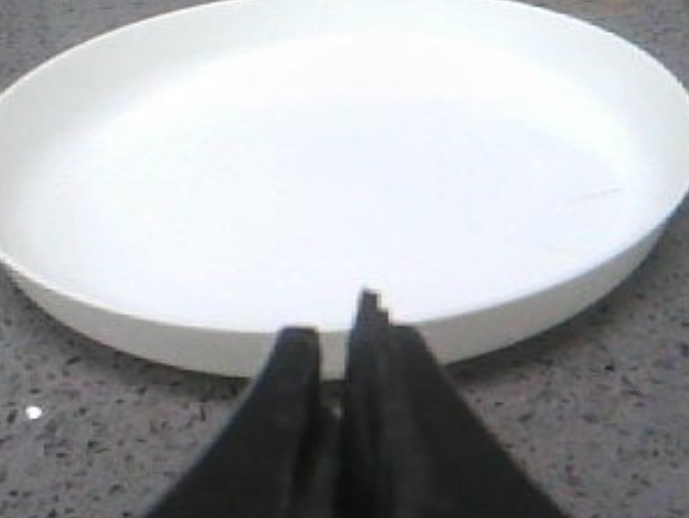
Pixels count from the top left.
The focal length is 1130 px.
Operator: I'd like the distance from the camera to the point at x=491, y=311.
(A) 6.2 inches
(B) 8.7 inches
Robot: B
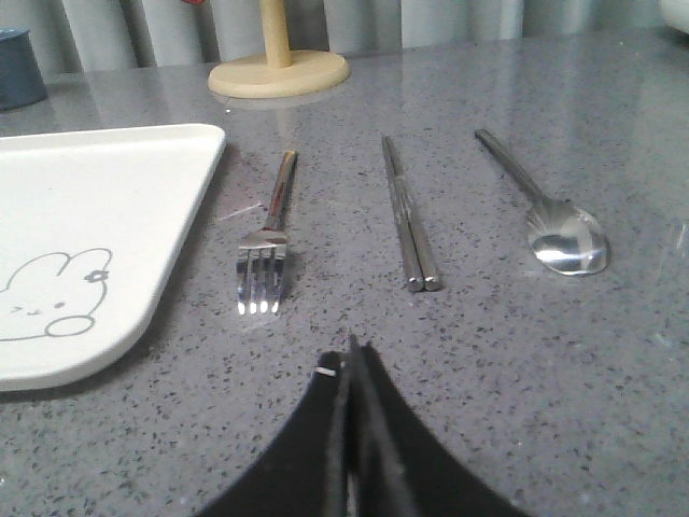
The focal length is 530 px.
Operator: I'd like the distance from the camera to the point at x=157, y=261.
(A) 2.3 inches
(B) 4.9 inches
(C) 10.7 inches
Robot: C
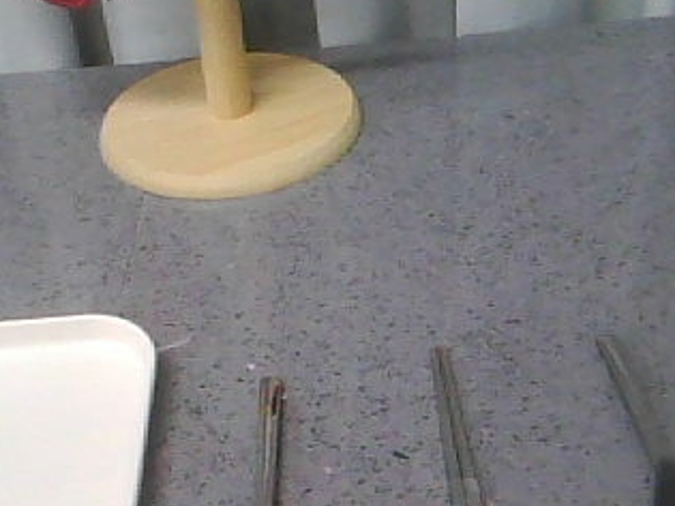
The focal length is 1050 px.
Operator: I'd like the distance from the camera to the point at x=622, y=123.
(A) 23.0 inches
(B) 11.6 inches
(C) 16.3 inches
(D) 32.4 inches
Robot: A
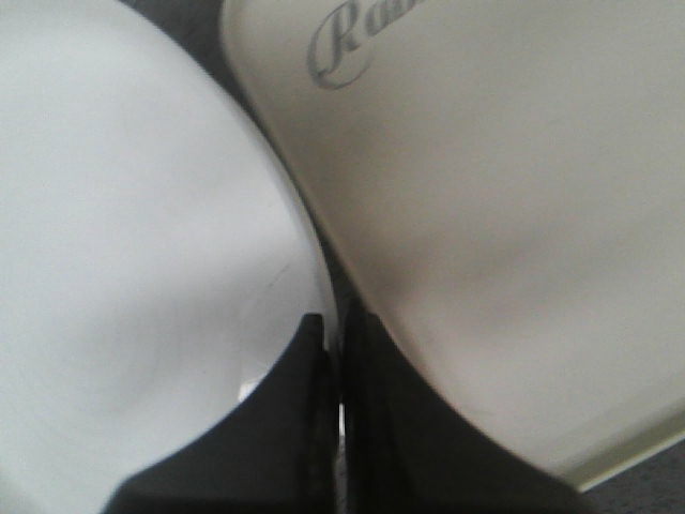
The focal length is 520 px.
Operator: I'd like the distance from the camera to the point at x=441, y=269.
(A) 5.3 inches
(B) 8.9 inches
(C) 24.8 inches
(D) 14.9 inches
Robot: B
